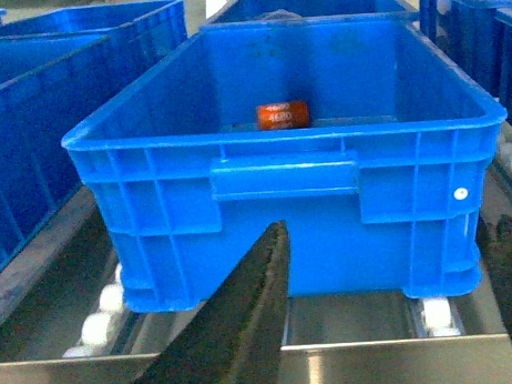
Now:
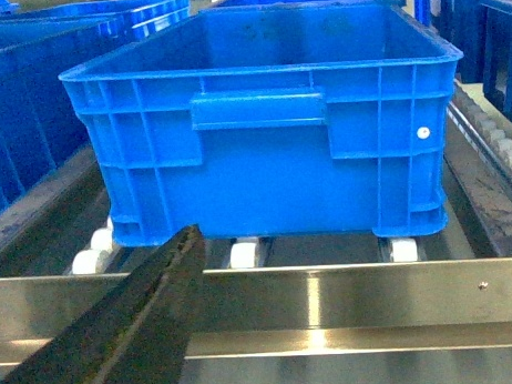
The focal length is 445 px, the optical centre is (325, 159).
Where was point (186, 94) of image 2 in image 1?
[204, 160]
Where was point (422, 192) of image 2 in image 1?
[457, 252]
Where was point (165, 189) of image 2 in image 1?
[181, 255]
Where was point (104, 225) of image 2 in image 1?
[113, 282]
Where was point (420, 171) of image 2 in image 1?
[456, 232]
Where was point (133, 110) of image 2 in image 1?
[146, 178]
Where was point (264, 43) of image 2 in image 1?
[269, 61]
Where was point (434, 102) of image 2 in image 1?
[474, 164]
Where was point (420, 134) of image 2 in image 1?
[457, 195]
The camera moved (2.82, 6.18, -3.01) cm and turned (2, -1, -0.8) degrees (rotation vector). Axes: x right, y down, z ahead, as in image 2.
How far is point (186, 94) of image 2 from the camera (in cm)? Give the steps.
Match in image 1: (204, 160)
Lens distortion: small
Without the rotation = (204, 160) rotated by (-2, 1, 0.8) degrees = (212, 174)
Shift in y = 174 - 94 = 80 px
Pixels from centre = 174 - 159 = 15 px
Depth = (focal length × move down - pixels from centre × move ahead) / shift = (445 × 6.18 - 15 × (-3.01)) / 80 = (2750.1 - (-45.15)) / 80 = 2795.25 / 80 = 34.9 cm
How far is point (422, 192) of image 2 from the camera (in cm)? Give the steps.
Match in image 1: (457, 252)
Lens distortion: small
Without the rotation = (457, 252) rotated by (-2, 1, 0.8) degrees = (465, 271)
Shift in y = 271 - 192 = 79 px
Pixels from centre = 271 - 159 = 112 px
Depth = (focal length × move down - pixels from centre × move ahead) / shift = (445 × 6.18 - 112 × (-3.01)) / 79 = (2750.1 - (-337.12)) / 79 = 3087.22 / 79 = 39.1 cm
